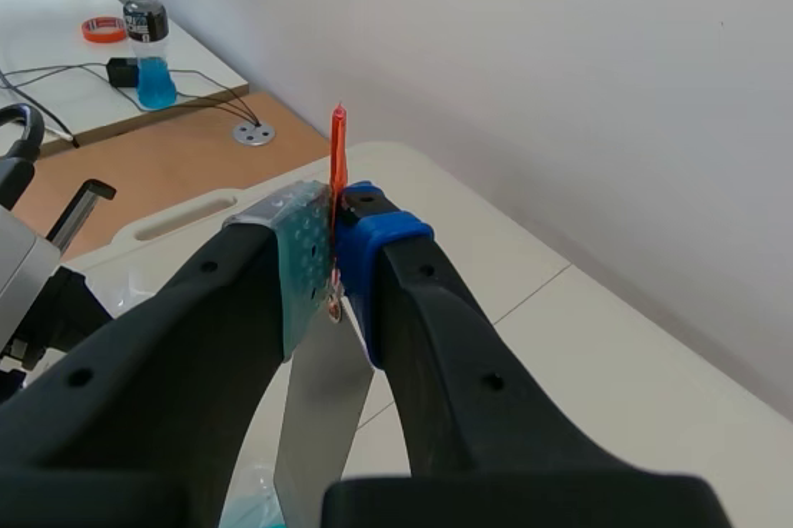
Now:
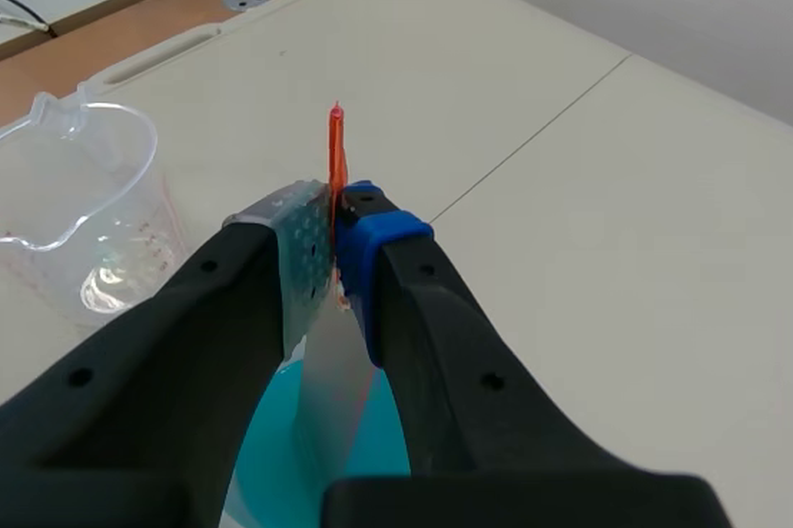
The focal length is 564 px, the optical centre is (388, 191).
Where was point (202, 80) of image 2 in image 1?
hidden
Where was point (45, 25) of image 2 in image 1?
[70, 135]
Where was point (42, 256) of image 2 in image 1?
hidden
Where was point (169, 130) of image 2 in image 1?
hidden
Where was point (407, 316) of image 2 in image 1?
on the gripper
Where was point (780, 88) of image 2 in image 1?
[695, 295]
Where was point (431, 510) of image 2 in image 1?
on the gripper
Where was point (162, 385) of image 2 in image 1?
on the gripper
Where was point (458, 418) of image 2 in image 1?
on the gripper
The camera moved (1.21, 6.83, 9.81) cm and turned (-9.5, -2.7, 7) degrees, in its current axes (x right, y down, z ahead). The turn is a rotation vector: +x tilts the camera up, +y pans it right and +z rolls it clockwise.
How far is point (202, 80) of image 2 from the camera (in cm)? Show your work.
Match in image 1: hidden, so can't triangulate
Estimated depth ≈ 43.3 cm
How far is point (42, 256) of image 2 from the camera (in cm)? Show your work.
Match in image 1: hidden, so can't triangulate
Estimated depth ≈ 23.8 cm
